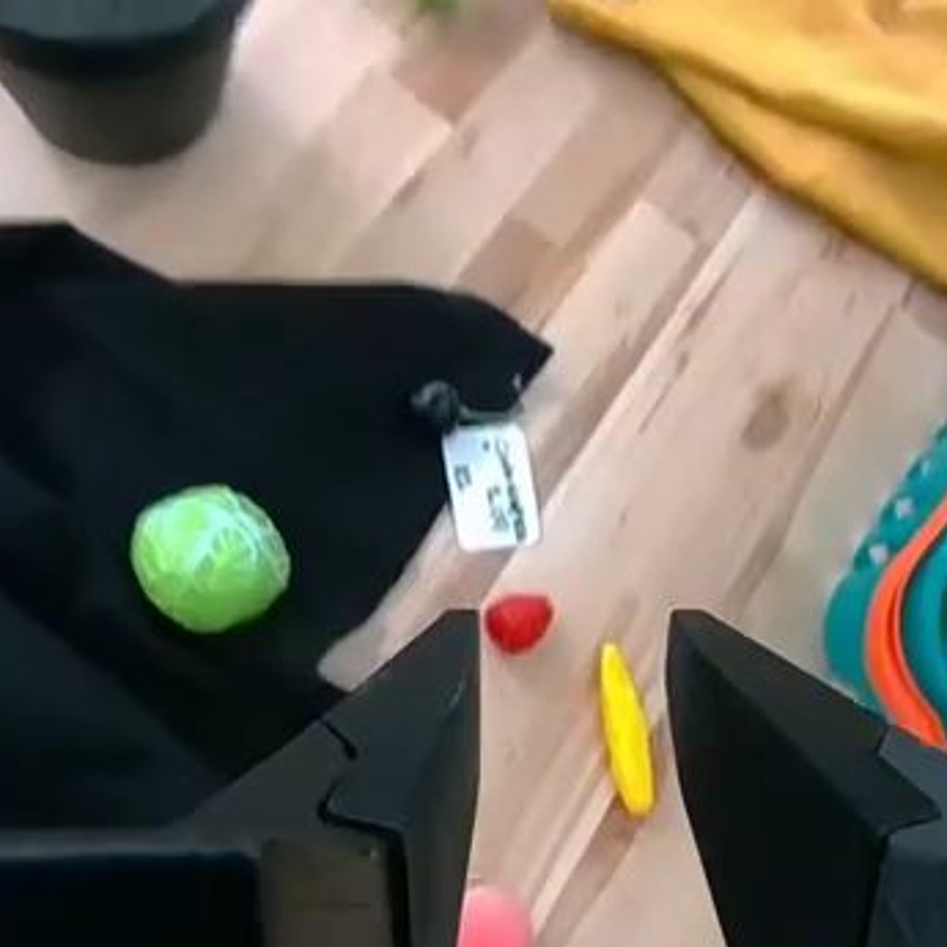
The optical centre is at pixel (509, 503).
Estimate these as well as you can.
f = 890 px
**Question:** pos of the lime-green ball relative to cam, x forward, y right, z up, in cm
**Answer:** [29.5, -9.9, -1.9]

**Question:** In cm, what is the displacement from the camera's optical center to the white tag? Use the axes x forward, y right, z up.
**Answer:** [37.1, -0.5, 0.5]

